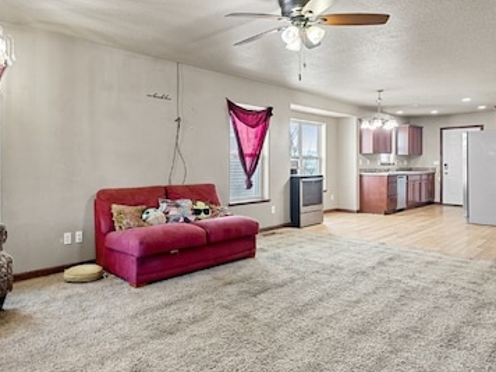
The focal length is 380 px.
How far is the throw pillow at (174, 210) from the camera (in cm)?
425.0
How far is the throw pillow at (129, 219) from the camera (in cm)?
396.7
